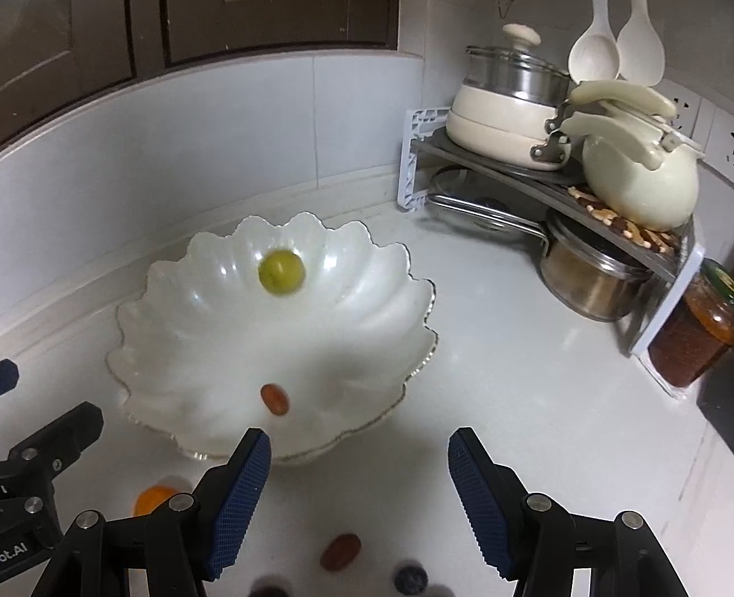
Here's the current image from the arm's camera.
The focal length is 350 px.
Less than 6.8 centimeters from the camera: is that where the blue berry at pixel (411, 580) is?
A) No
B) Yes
A
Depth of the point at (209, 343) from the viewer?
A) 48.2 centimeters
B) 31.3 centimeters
B
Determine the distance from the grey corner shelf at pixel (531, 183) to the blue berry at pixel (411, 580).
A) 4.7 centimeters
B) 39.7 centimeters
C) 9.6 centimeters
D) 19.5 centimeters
B
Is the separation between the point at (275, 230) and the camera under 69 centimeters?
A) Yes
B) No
A
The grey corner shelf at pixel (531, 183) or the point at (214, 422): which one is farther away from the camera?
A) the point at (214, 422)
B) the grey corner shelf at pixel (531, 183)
B
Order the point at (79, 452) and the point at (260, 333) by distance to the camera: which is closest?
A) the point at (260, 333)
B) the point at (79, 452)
B
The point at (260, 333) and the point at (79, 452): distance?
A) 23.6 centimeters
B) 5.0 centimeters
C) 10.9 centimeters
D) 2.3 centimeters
A
